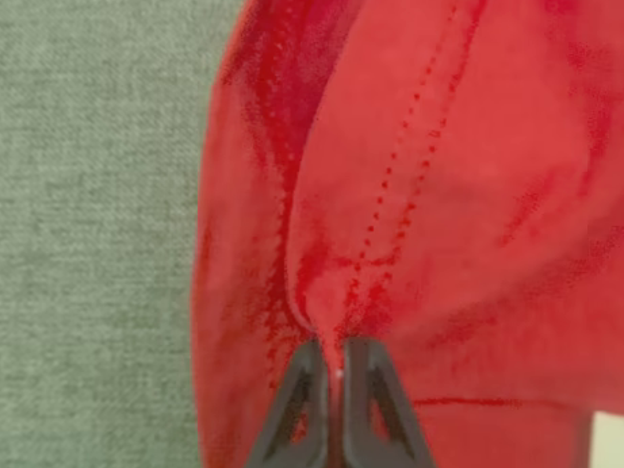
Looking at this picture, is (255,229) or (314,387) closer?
(314,387)

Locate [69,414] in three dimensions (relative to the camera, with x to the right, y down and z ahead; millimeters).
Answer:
(-40, 30, 105)

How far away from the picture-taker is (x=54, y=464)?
102 mm

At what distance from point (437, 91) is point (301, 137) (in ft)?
0.082

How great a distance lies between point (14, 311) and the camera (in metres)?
0.112

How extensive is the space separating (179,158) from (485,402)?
7.0 cm

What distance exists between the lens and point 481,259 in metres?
0.109

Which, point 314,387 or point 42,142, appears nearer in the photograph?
point 314,387

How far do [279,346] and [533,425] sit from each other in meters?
0.044

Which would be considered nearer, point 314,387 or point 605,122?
point 314,387

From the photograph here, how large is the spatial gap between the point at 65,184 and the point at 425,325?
0.069m

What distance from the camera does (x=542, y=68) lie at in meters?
0.121

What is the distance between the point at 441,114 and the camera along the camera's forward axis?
0.116m

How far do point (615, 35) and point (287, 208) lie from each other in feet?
0.217

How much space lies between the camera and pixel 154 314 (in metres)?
0.112

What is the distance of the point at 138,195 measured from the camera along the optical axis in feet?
0.398

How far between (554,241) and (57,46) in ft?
0.333

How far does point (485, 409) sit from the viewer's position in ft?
0.345

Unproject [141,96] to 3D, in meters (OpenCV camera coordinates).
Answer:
(-0.032, -0.026, 0.131)

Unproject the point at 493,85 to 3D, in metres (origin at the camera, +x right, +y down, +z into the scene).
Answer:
(0.032, -0.026, 0.120)

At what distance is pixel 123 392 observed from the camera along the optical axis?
0.349 feet
